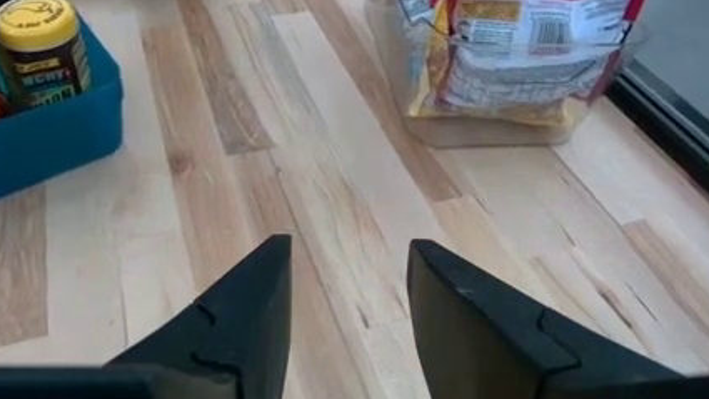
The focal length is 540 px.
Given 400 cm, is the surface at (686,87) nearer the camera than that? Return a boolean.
true
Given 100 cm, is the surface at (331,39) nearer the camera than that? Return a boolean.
true
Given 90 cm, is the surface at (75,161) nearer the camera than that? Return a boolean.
true
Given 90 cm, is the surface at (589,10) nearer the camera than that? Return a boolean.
true
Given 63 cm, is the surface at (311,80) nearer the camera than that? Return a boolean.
true
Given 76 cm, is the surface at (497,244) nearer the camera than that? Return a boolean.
true
